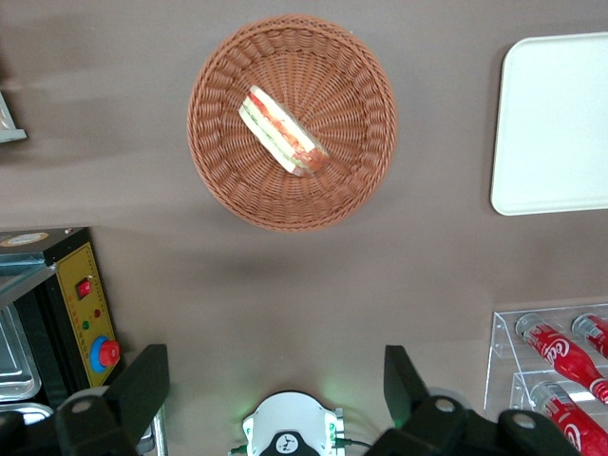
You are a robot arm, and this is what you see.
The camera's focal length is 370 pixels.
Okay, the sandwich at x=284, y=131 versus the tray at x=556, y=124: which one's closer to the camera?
sandwich

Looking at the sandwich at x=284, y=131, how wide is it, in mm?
52

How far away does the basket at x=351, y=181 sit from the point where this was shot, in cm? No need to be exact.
57

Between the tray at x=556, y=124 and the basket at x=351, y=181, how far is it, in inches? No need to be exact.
13

